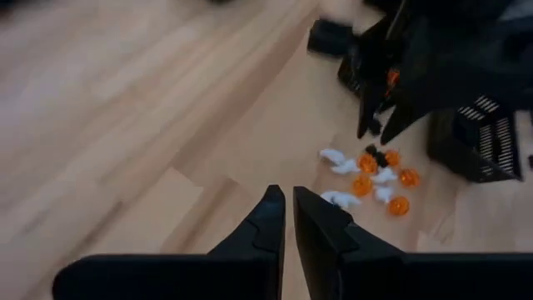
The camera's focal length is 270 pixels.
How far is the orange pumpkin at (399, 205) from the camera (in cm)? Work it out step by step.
True span: about 2.4 cm
Opposite edges: (388, 205), (409, 205)
Span in the image = 409 - 388 = 21 px
Depth = focal length * true span / span in the image = 270 * 2.4 / 21 = 30.9 cm
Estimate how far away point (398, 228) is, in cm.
31.1
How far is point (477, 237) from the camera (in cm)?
34.1
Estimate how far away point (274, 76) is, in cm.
36.9
